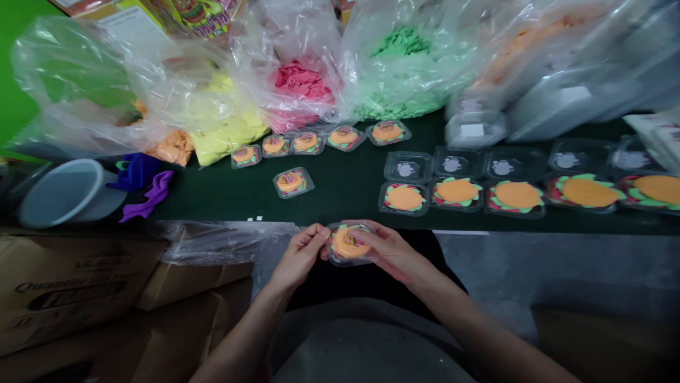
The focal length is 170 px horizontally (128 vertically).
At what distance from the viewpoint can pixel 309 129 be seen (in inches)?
16.85

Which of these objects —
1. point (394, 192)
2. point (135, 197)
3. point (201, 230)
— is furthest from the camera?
point (201, 230)

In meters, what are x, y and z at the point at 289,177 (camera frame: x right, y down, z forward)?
(-0.113, -0.040, 0.365)

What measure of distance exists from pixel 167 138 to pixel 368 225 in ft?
2.129

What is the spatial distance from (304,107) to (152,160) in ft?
1.703

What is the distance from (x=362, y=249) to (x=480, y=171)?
0.308 m

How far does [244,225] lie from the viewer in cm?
77.2

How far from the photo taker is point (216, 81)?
0.503 m

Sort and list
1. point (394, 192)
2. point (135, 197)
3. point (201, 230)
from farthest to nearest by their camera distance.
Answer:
point (201, 230)
point (135, 197)
point (394, 192)

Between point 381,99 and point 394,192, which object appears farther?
point 381,99

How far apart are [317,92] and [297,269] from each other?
53.5cm

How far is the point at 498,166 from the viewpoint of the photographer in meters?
0.388

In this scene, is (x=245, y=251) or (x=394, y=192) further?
(x=245, y=251)

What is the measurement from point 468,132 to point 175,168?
0.778m

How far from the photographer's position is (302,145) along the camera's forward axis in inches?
16.10

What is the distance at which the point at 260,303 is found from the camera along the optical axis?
236 mm

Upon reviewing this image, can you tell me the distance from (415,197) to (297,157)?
0.314 metres

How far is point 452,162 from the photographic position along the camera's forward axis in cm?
39.8

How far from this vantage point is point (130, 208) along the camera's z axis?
0.402m

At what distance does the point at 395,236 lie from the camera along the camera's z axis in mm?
286

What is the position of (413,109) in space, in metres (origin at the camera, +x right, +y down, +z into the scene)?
(0.170, -0.260, 0.433)

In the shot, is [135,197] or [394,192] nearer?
[394,192]

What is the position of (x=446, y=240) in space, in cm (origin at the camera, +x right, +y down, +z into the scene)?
(58.0, 35.9, 103.7)
